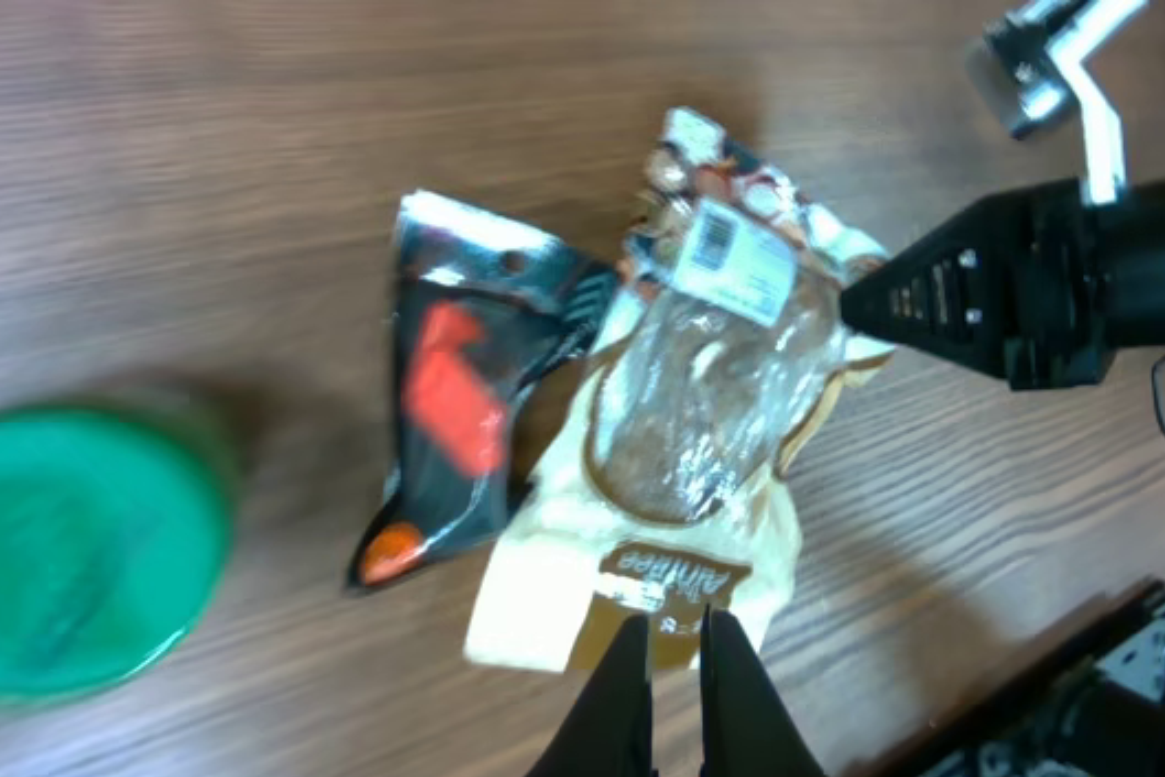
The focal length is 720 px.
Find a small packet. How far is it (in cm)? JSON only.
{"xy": [503, 296], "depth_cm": 26.5}
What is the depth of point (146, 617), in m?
0.166
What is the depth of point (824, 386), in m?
0.335
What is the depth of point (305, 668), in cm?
26.4
